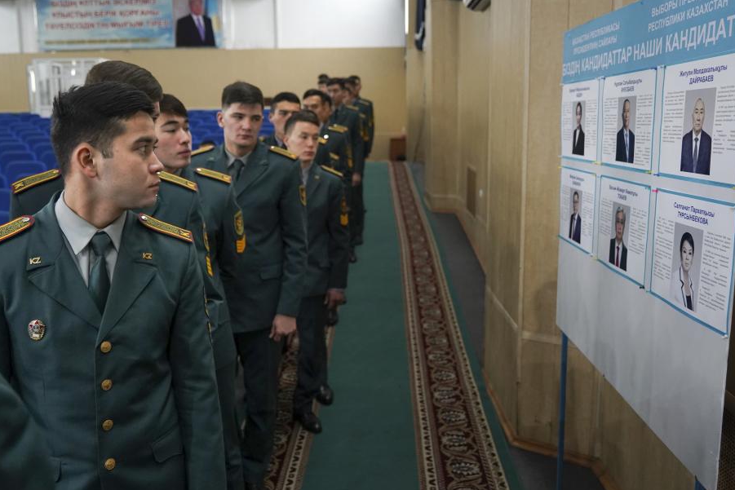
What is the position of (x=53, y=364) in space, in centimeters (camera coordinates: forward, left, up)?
(145, 60, -23)

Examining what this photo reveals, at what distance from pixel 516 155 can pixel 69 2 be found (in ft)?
58.6

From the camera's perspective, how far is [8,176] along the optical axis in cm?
622

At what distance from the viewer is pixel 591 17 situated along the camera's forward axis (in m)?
3.21

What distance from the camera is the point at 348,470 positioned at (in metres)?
3.34

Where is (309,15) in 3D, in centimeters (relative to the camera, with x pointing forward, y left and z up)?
(1848, 141, 556)

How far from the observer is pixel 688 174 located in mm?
1783

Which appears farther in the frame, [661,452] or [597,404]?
[597,404]

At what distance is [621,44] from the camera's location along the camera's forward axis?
2.21 m

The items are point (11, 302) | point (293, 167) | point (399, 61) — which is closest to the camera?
point (11, 302)

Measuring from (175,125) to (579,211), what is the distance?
138 centimetres

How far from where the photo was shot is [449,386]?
4295 mm

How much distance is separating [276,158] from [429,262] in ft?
13.9

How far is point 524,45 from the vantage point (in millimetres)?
3399

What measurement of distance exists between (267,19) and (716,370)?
59.2 feet

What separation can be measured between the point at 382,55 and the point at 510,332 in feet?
51.4

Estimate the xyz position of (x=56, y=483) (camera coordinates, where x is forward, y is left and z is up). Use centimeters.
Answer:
(152, 62, -48)

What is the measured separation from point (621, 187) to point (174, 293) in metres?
1.33

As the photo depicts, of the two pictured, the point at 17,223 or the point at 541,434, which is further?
the point at 541,434

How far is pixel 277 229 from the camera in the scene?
124 inches

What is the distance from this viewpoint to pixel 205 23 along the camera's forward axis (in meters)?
18.5

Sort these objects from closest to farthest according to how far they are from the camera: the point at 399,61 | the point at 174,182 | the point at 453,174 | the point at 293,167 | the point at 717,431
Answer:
the point at 717,431
the point at 174,182
the point at 293,167
the point at 453,174
the point at 399,61

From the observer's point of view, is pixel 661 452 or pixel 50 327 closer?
pixel 50 327
